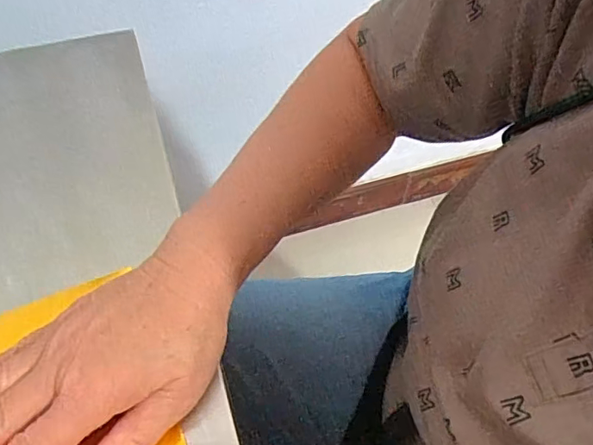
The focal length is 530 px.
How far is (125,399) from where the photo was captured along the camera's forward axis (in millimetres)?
265

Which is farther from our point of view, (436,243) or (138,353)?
(436,243)

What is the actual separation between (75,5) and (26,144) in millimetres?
434

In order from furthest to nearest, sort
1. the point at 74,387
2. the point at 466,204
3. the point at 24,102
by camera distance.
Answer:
the point at 24,102
the point at 466,204
the point at 74,387

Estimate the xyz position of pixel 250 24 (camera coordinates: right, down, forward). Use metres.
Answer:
(-0.073, -0.320, 0.859)

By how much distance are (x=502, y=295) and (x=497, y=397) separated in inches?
1.92

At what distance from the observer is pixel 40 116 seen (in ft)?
1.386

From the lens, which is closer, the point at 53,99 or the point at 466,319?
the point at 466,319

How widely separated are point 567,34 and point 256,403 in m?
0.373

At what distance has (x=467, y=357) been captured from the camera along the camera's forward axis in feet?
0.869

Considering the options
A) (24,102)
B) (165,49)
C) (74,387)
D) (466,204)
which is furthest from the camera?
(165,49)

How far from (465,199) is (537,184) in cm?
5.7

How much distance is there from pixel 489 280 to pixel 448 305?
0.030 meters

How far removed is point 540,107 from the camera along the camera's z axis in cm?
25.8

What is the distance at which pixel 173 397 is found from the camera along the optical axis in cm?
26.9

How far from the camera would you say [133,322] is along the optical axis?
10.83 inches

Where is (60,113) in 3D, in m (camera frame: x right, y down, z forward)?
(-0.187, -0.087, 0.429)

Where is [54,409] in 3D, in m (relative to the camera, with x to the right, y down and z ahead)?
(-0.117, 0.091, 0.260)

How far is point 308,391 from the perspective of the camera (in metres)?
0.454

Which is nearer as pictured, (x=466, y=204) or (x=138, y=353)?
(x=138, y=353)

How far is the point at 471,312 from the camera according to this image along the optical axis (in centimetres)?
26.8

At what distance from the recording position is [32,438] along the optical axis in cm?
25.7

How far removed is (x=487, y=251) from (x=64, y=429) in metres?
0.229
